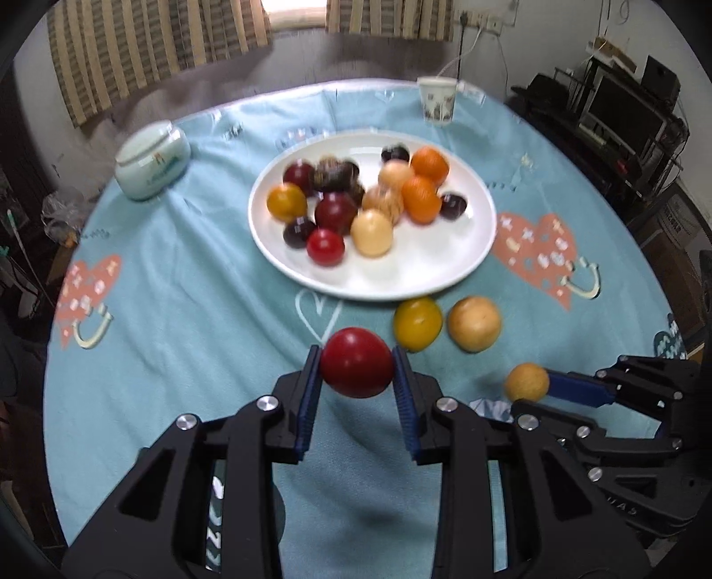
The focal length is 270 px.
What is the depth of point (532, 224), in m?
0.29
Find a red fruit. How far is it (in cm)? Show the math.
Position in the image: (357, 362)
Edges: (320, 362), (392, 362)
Size in pixels = 392 - 320 = 72 px
Real size ≈ 3.0 cm
Distance from the camera = focal length · real size / size in pixels = 270 · 3.0 / 72 = 11.2 cm
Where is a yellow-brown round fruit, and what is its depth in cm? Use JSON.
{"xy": [473, 318], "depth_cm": 19.5}
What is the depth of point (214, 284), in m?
0.24
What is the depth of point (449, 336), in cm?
21.6
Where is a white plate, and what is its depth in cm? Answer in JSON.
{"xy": [426, 260], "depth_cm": 25.0}
